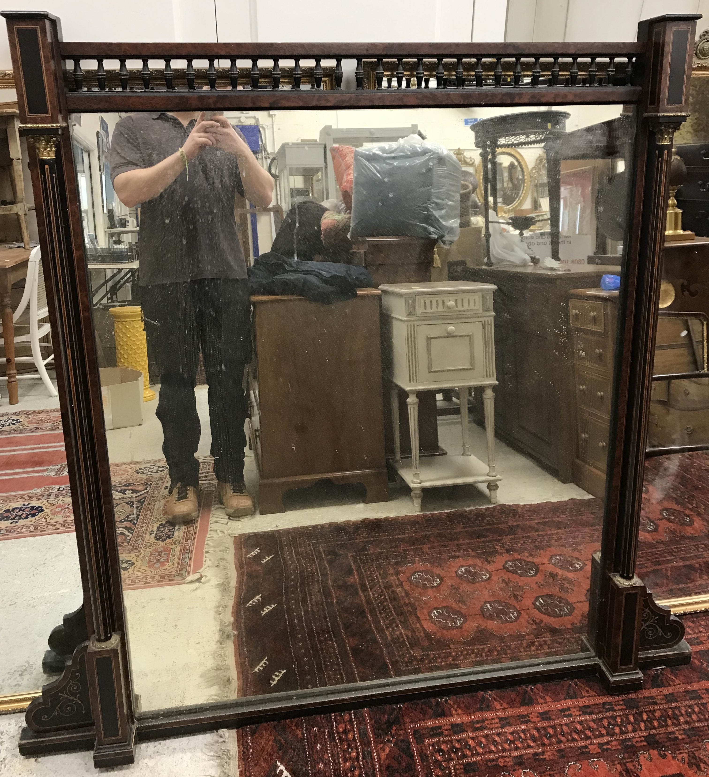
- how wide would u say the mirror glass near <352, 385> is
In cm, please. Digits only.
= 109.8
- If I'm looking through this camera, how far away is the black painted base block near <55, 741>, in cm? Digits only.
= 196.7
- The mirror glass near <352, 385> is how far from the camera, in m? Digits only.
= 1.963
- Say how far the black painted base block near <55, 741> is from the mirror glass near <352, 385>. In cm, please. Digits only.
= 88.6
